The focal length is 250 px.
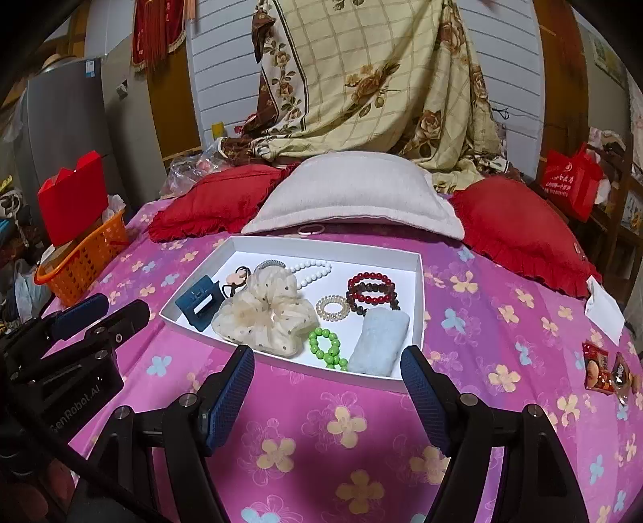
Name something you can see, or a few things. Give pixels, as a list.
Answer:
- pale blue band (379,337)
- tray (417,305)

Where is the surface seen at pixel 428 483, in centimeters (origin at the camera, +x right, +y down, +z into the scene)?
(9.3, 17.7, 15.4)

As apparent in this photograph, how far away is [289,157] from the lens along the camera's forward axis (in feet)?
2.638

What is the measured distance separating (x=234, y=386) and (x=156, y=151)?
5.564 ft

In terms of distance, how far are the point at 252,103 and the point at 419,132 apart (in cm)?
78.7

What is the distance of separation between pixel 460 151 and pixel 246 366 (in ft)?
3.448

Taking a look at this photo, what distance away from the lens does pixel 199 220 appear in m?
0.532

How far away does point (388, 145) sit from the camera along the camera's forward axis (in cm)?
78.3

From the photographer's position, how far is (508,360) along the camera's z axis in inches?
9.14

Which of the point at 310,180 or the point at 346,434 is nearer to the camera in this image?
the point at 346,434

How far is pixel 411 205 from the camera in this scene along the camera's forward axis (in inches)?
16.14

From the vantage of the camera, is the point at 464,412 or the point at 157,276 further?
the point at 157,276

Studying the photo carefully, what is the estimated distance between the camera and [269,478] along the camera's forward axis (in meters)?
0.172

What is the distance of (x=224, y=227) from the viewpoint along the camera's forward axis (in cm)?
52.5

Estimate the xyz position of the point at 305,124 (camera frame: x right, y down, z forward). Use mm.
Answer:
(-74, -650, 843)

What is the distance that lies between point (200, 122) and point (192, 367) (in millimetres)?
1325

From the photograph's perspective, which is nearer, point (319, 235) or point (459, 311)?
point (459, 311)

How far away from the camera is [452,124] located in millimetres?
706
